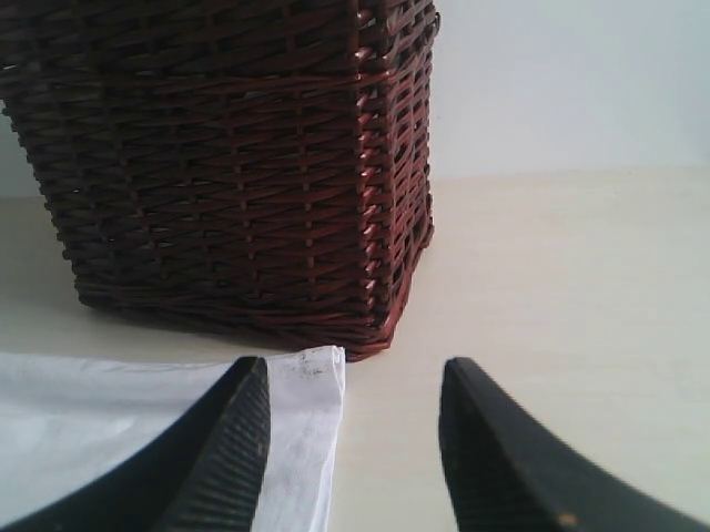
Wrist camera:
The vector from the surface at (314,275) to the surface at (240,344) has a length of 9.3 cm.
In camera coordinates, the surface at (269,220) has a depth of 37.3 cm.
Comparing the surface at (590,126) with the surface at (271,244), the object at greater depth is the surface at (590,126).
The surface at (251,336) has a depth from the camera of 43.4 cm.
The surface at (314,275) lies at roughly 38.8 cm from the camera.
The range from the camera to the surface at (240,344) is 43.0 cm.
The range from the camera to the surface at (634,412) is 35.2 cm.
